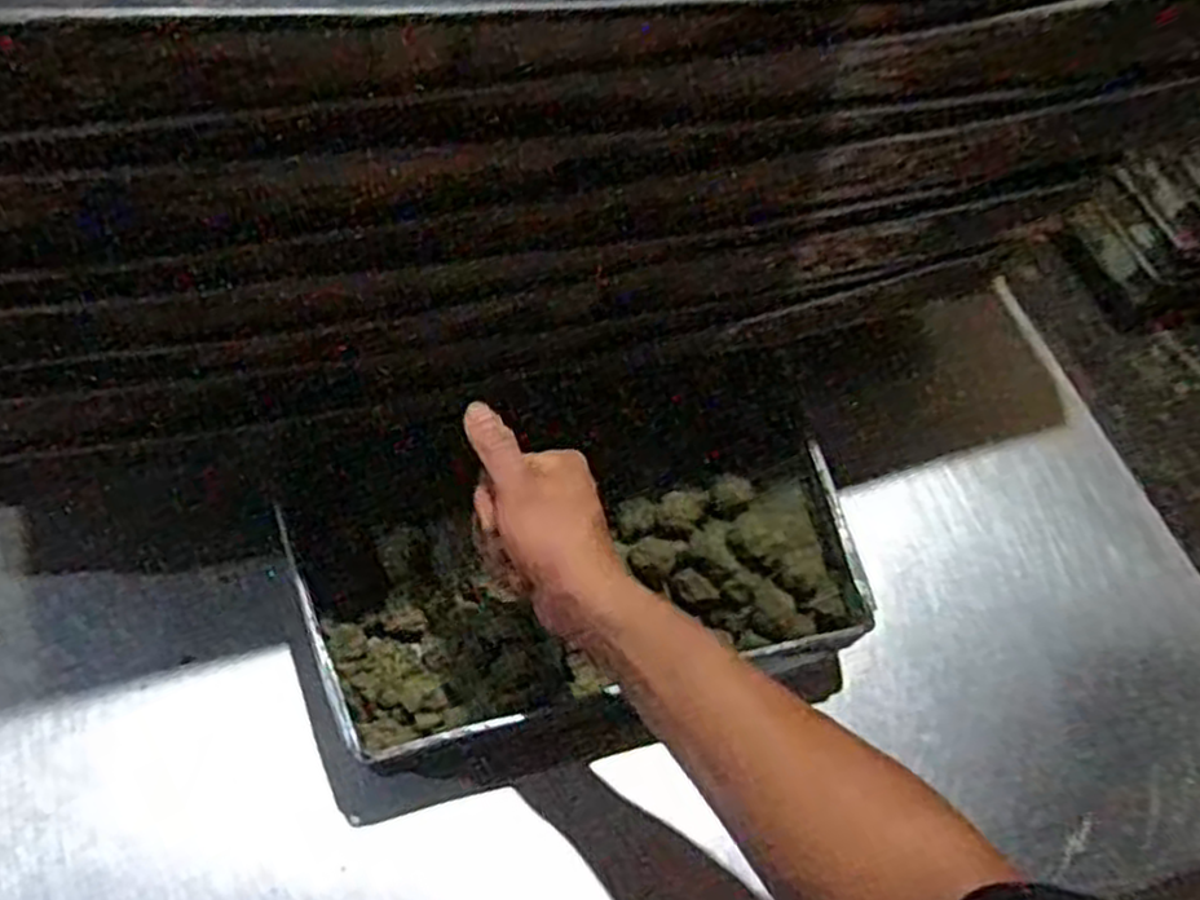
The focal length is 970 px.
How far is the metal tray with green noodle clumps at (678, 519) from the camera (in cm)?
66.6
